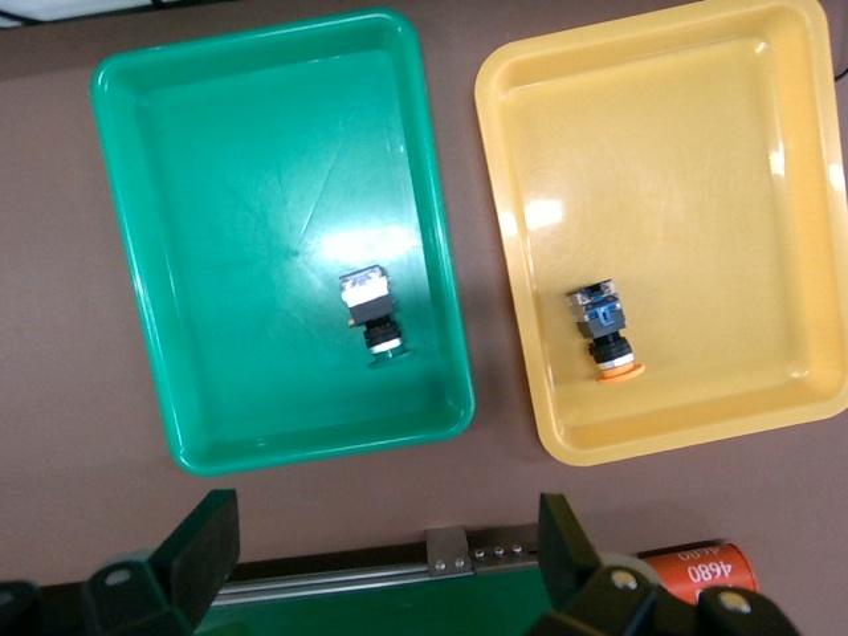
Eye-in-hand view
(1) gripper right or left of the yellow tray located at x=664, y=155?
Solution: left
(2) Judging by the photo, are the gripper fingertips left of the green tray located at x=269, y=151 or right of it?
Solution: right
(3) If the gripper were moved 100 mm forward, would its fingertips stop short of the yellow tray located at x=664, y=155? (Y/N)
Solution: Y
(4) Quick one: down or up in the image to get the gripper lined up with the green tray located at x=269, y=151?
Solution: up
